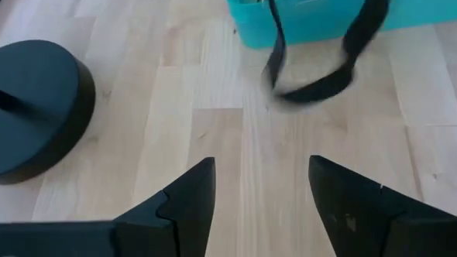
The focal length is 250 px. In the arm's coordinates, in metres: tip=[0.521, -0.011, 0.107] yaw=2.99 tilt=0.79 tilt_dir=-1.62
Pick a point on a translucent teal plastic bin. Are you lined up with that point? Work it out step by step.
Translucent teal plastic bin: pixel (431, 0)
Going straight down, the gripper lands at: (263, 198)
Gap right in the image ≈ 0.154 m
Gap up in the image ≈ 0.159 m
Image right, in the arm's axes = (cos(yaw), sin(yaw)) = (cos(2.99), sin(2.99)) = (-0.989, 0.151)
Image up, in the arm's axes = (-sin(yaw), cos(yaw)) = (-0.151, -0.989)
Move = gap right * image right + gap up * image up = 0.154 * (-0.989, 0.151) + 0.159 * (-0.151, -0.989) = (-0.176, -0.134) m
Goal = tip + move = (0.521, -0.011) + (-0.176, -0.134) = (0.345, -0.145) m
Length of the move = sqrt((-0.176)^2 + (-0.134)^2) = 0.221 m
Lined up (within 0.02 m)? 0.221 >= 0.02, so no
